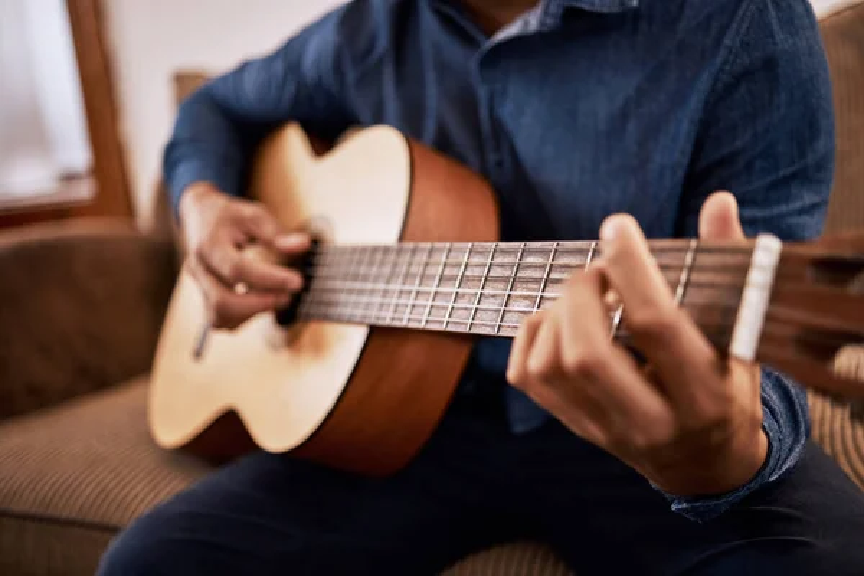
Q: I'm about to grab the guitar body. How wide is it? Give it in mm. A rough figure will do.
A: about 348 mm
Q: Estimate the camera's range to the shirt cuff seen at [772, 462]. Give it in mm. A rough figure will do.
A: about 732 mm
Q: distance from the guitar body seen at [324, 357] to the shirt cuff seen at [772, 462]? Give it in mm. A rough figure will do.
A: about 419 mm
Q: Which of these two is further from the camera: the guitar body, the fretboard?
A: the guitar body
